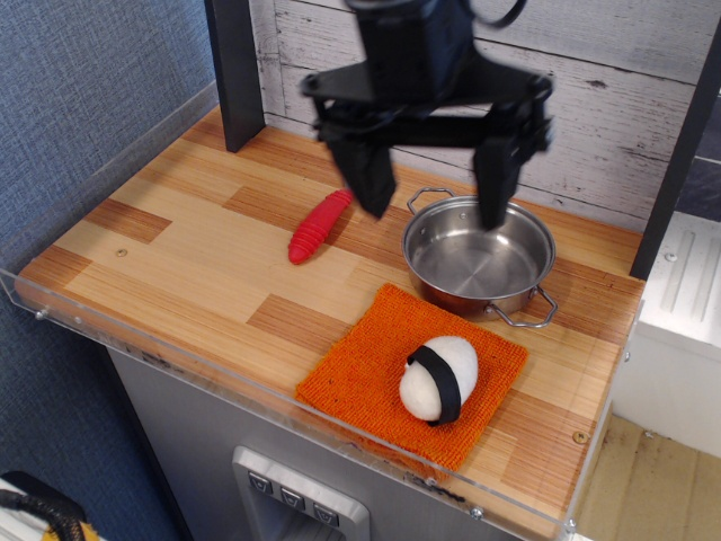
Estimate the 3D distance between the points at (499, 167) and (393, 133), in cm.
4.7
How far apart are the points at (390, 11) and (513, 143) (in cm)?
6.8
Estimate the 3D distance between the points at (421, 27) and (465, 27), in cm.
4.1
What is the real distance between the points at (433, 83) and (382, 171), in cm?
6.9
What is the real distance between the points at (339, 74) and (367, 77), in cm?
1.3
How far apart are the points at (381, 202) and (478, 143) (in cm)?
6.0
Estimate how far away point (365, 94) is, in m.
0.271
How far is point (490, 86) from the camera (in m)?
0.255
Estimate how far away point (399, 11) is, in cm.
22.4
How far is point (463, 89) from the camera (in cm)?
25.8
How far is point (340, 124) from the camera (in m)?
0.286
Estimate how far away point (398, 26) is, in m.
0.237
